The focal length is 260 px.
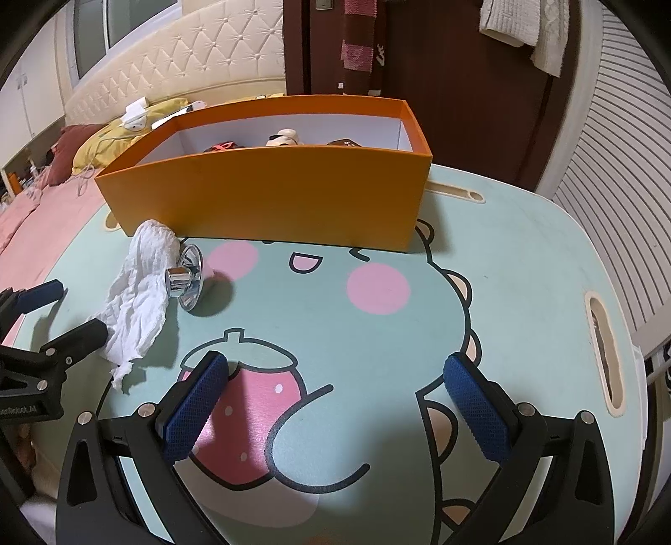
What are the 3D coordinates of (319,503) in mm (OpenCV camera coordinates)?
(-5, 89, 75)

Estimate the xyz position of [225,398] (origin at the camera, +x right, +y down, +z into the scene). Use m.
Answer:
(-0.049, 0.054, 0.103)

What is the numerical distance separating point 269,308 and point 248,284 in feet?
0.07

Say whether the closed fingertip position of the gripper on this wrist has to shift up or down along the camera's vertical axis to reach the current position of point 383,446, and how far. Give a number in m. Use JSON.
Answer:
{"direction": "down", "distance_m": 0.033}

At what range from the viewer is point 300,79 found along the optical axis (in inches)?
22.08

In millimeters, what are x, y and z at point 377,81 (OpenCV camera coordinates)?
(110, -490, 489)

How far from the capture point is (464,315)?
0.13 m

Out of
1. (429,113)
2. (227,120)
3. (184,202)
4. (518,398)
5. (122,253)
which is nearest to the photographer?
(518,398)

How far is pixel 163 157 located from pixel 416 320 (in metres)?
0.27

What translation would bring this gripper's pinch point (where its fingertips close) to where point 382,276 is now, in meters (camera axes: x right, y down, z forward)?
(0.027, -0.039, 0.018)

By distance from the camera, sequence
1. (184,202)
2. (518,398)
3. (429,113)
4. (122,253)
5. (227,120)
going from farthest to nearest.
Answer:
(429,113) > (227,120) > (122,253) > (184,202) > (518,398)

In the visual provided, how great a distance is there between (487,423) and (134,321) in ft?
0.59

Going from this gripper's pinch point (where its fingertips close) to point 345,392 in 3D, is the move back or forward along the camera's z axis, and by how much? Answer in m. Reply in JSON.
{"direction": "back", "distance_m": 0.023}

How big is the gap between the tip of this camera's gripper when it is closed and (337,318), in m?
0.02

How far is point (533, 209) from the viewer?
0.20m

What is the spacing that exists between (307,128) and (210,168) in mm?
126

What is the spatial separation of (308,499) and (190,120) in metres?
0.32

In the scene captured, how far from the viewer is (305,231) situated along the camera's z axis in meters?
0.15

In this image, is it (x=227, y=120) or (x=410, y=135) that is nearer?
(x=410, y=135)

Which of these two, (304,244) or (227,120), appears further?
(227,120)

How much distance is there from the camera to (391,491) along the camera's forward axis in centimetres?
7.8

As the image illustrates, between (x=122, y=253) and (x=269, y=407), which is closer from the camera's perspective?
(x=269, y=407)

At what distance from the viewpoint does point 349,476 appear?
8.3cm

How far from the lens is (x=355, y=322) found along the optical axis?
0.13 meters

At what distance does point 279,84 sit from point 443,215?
71.2 centimetres

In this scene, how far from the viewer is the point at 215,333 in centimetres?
12.3

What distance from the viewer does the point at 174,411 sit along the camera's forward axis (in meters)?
0.06
